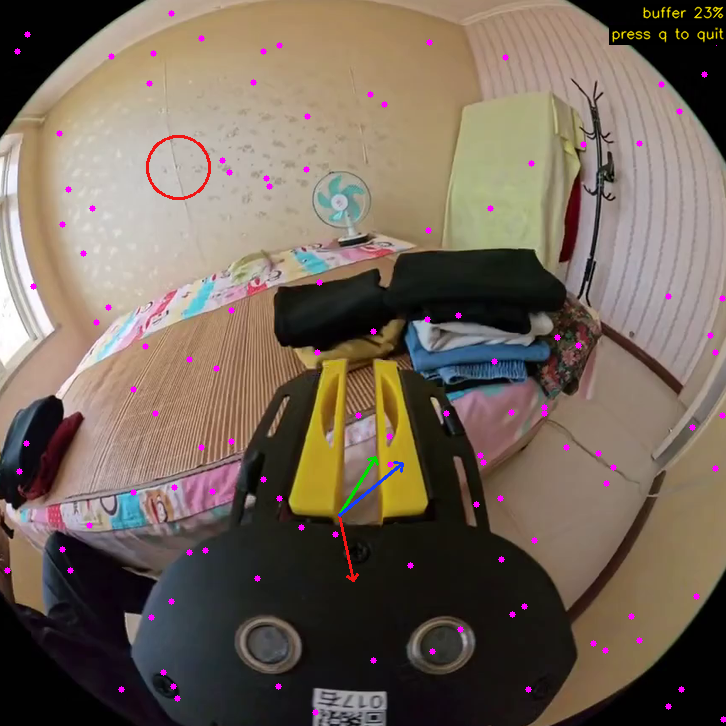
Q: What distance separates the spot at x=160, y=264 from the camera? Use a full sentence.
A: The spot at x=160, y=264 is at a depth of 123 cm.
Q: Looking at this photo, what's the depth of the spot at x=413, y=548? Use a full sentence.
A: Seen from the camera, the spot at x=413, y=548 lies at a depth of 4 cm.
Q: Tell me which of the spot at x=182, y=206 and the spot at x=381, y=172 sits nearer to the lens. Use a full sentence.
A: Of the two, the spot at x=182, y=206 and the spot at x=381, y=172, the one nearest the camera is the spot at x=182, y=206.
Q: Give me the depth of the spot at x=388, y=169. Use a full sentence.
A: The distance from the camera to the spot at x=388, y=169 is 142 cm.
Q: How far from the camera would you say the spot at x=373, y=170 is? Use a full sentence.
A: The estimated depth of the spot at x=373, y=170 from the camera is 140 cm.
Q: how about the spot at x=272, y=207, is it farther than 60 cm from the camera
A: yes
